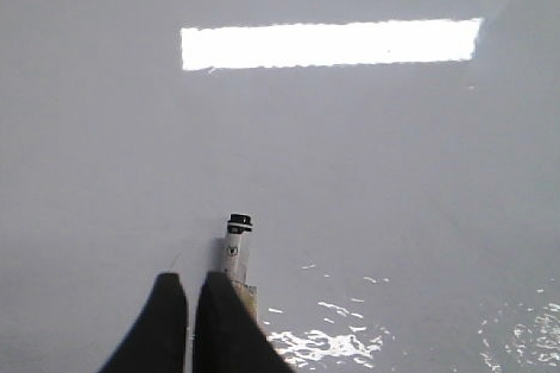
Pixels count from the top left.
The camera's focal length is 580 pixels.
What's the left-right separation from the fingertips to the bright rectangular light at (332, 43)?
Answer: 10.2 centimetres right.
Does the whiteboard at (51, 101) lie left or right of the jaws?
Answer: For the whiteboard at (51, 101), it's left.
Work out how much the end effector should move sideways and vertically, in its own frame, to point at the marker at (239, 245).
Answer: Shift 3.1 centimetres right and 10.5 centimetres down.
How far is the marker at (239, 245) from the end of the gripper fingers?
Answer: approx 23.6 centimetres
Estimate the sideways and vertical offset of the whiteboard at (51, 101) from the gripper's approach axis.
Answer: You'd move 9.0 centimetres left and 3.5 centimetres down.
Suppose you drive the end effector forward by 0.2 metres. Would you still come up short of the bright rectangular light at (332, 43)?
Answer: yep
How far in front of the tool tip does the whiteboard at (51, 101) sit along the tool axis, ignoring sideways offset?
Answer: Around 28.0 centimetres to go.
